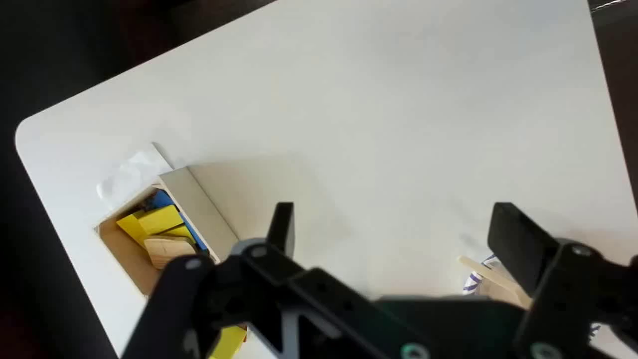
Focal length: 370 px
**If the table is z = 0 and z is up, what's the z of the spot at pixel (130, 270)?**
It's 0.061 m up.

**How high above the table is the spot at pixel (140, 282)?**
It's 0.061 m up.

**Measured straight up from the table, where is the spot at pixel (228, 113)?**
Its height is 0.000 m.

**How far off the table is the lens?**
It's 0.454 m up.

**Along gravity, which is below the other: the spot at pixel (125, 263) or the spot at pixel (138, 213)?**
It's the spot at pixel (138, 213).

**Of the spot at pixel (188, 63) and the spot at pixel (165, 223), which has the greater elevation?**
The spot at pixel (165, 223) is higher.

